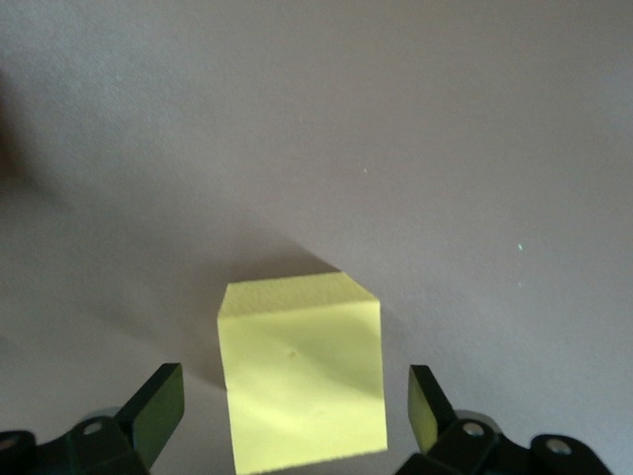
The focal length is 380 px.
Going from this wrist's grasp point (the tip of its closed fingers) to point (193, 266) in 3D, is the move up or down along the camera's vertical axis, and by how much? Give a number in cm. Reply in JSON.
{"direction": "up", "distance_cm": 5.0}

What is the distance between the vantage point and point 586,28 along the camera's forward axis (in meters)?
0.211

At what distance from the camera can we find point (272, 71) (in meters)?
0.187

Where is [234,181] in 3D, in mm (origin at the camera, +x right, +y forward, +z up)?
(-42, 190, 30)

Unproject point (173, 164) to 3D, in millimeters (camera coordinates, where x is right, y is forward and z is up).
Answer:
(-70, 184, 37)

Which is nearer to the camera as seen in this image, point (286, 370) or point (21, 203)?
point (286, 370)

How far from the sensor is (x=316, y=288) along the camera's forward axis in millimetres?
172

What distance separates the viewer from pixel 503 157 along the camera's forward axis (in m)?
0.211

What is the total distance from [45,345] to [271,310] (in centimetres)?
12.4

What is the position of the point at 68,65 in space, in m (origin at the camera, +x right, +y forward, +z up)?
(-0.114, 0.173, 0.080)

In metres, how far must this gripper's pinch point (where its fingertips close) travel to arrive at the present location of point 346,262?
0.069

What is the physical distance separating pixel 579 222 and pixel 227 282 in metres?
0.203

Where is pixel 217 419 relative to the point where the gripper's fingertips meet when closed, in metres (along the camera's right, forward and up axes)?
(-0.044, 0.036, -0.031)

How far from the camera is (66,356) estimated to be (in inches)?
7.29

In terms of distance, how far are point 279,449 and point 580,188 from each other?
0.213 meters

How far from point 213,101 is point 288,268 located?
0.295 feet

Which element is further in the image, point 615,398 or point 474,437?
point 615,398

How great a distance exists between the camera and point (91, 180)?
17.9 cm

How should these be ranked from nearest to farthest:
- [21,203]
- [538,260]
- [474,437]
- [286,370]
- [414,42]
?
[474,437]
[286,370]
[21,203]
[414,42]
[538,260]

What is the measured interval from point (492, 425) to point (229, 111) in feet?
0.549

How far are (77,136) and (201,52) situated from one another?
69mm

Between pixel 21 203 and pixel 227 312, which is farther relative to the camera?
pixel 21 203

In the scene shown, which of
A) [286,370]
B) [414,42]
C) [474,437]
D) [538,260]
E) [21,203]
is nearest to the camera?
[474,437]

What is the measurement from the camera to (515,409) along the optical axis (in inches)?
9.03

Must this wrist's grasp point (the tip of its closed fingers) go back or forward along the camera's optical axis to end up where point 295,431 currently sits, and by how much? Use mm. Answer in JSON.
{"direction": "back", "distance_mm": 21}

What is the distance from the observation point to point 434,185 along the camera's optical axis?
206 mm

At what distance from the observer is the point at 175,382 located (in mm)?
143
